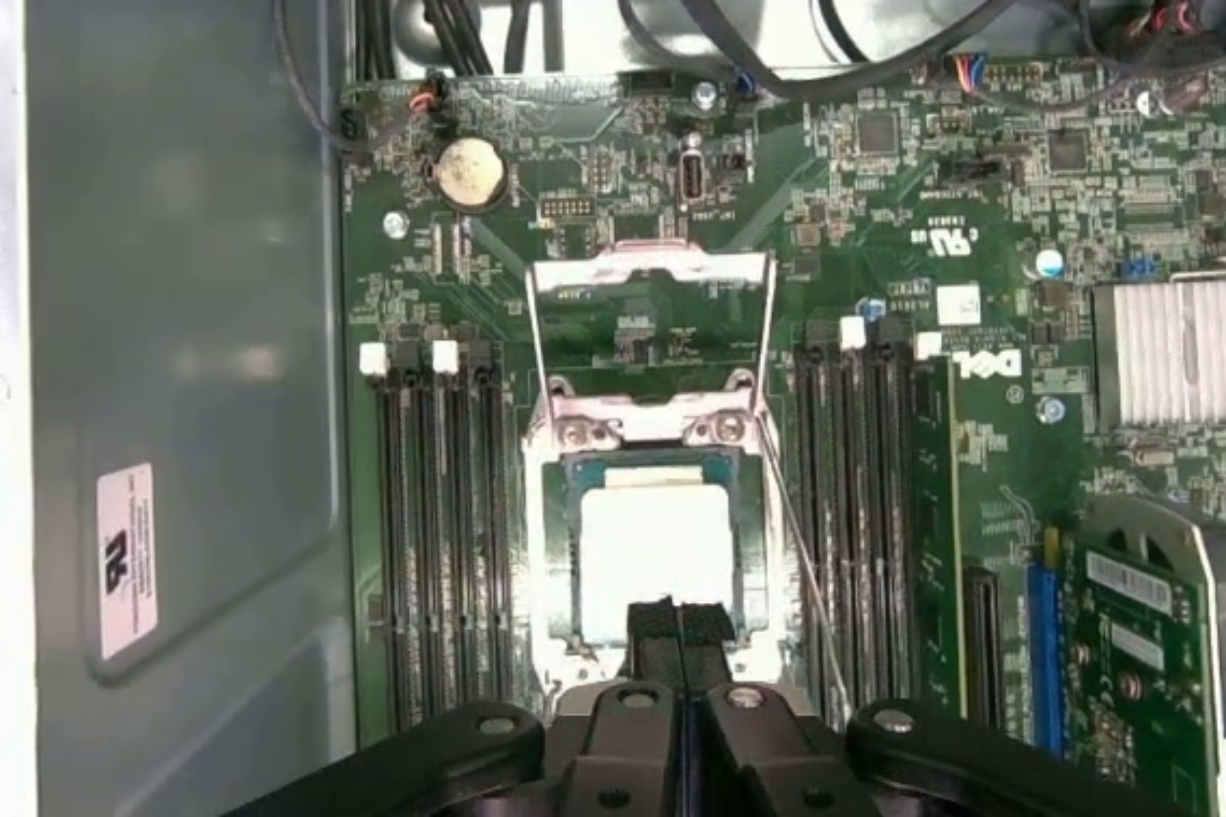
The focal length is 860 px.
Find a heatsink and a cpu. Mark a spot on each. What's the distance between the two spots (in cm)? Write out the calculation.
Heatsink: pixel (1175, 350), depth ≈ 25.1 cm
Cpu: pixel (653, 568), depth ≈ 24.9 cm
Offset across the image ≈ 16.7 cm
Depth offset = 25.1 - 24.9 = 0.2 cm
Distance = √(offset across the image² + depth offset²) = √(16.7² + 0.2²) = 16.7 cm
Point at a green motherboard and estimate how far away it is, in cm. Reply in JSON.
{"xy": [977, 173], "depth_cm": 25.7}
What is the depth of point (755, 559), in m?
0.256
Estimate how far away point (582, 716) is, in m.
0.112
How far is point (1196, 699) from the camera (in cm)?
19.0
